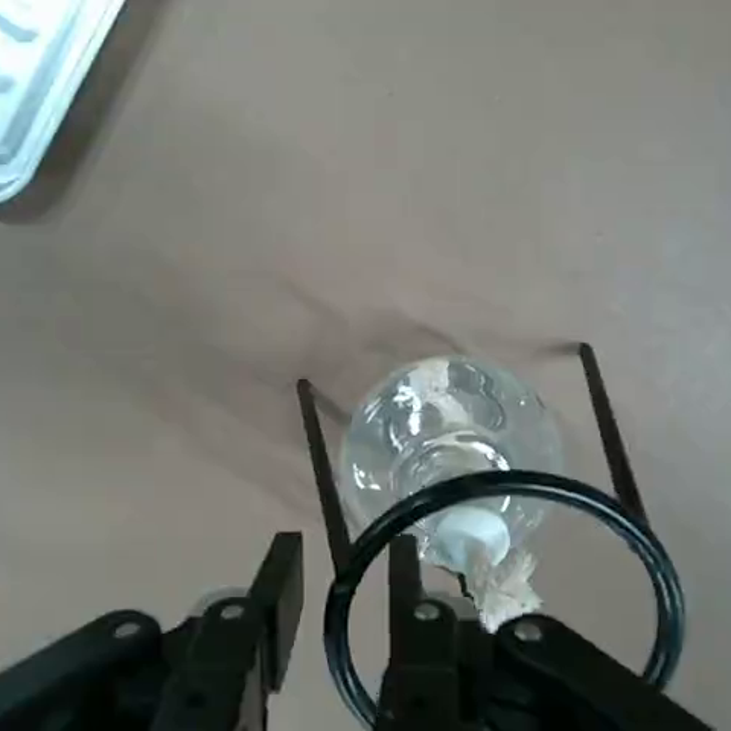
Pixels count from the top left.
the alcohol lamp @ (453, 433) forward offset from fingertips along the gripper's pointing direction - 7.1 centimetres.
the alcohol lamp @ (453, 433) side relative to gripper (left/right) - Right.
